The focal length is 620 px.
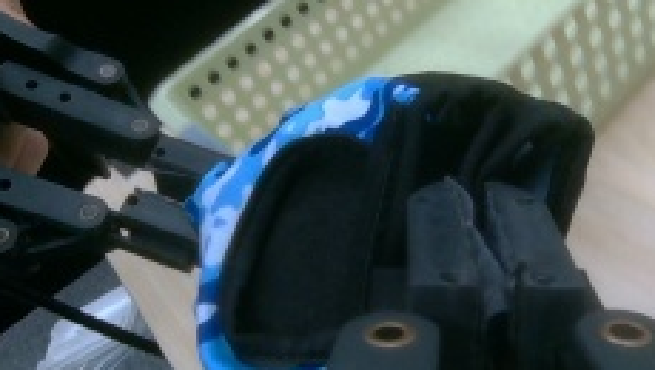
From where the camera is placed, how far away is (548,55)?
262 mm

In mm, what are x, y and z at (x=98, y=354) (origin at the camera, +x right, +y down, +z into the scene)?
(-482, 362, 1393)

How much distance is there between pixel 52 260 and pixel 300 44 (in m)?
0.276

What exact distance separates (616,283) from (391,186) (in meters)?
0.168

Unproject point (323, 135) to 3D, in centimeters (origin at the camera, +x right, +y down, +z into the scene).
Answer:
(0.0, -1.2, 14.8)

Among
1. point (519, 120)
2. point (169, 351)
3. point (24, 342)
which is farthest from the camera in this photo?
point (24, 342)

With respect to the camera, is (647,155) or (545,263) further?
(647,155)

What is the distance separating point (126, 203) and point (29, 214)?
0.95 inches

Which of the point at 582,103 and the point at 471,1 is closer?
the point at 582,103

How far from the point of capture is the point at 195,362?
0.336m

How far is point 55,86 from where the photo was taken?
19.8 cm

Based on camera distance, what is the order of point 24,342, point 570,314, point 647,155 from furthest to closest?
1. point 24,342
2. point 647,155
3. point 570,314

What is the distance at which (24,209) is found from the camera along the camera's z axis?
17.8cm

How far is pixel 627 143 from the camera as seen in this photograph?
0.295 m

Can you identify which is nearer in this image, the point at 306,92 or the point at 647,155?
the point at 647,155

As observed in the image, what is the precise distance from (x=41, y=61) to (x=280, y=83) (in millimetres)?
234

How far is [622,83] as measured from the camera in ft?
0.990

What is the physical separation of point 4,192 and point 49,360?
1.415 meters

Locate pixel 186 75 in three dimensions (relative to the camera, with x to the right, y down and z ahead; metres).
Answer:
(-0.083, -0.066, 0.390)

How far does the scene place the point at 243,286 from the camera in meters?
0.131

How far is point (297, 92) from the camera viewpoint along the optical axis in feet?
1.419

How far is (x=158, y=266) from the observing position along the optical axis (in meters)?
0.411

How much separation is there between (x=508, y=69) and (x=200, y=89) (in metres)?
0.214
